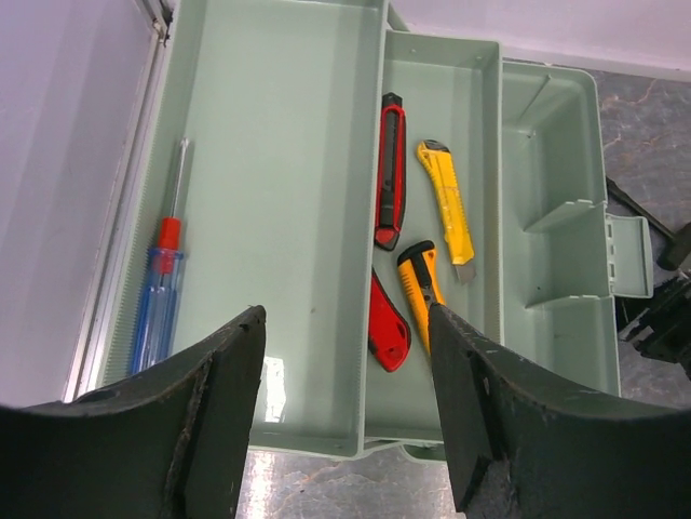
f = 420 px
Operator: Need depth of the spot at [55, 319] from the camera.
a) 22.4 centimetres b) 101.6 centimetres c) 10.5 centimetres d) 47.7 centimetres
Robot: d
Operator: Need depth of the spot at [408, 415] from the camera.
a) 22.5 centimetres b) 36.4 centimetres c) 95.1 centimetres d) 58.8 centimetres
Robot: b
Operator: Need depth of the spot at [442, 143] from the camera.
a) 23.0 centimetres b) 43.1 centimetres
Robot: b
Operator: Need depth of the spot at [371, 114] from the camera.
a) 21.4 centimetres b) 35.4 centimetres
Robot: b
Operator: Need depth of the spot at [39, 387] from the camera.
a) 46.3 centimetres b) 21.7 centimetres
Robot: a
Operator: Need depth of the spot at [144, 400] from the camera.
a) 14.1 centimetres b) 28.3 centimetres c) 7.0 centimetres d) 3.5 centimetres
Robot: c
